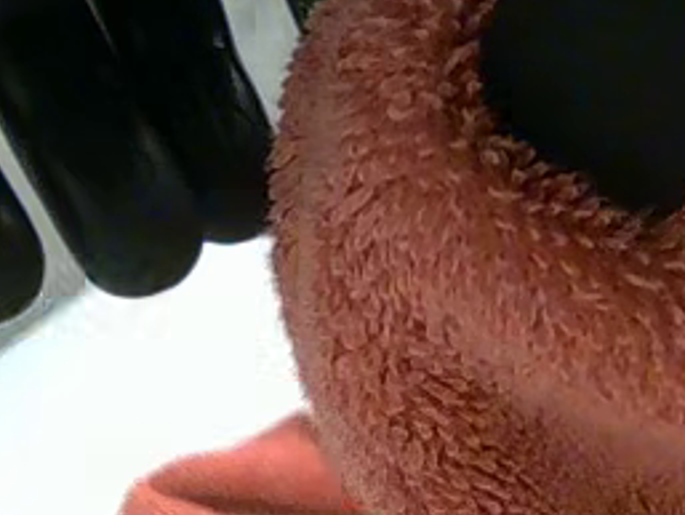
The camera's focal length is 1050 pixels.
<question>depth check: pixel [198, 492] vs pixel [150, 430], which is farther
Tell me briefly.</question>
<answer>It would be pixel [150, 430].</answer>
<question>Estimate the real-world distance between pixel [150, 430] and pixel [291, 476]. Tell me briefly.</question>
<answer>The distance is about 0.108 metres.</answer>
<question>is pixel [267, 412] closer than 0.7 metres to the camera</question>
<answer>Yes</answer>
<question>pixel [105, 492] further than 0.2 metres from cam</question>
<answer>Yes</answer>
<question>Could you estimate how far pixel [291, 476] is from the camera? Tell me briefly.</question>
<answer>Close to 0.388 metres.</answer>
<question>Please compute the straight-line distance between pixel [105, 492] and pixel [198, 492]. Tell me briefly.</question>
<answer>Estimated: 0.059 metres.</answer>
